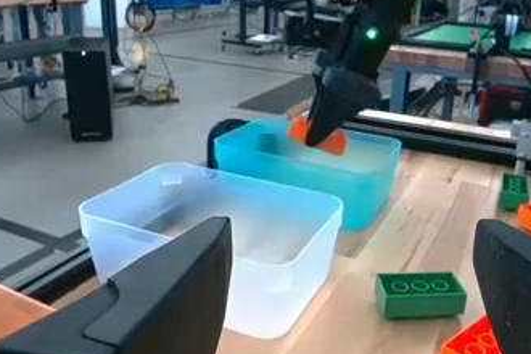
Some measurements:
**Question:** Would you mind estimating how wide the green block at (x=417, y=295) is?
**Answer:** It measures about 0.033 meters.

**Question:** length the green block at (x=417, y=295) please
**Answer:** around 0.067 meters

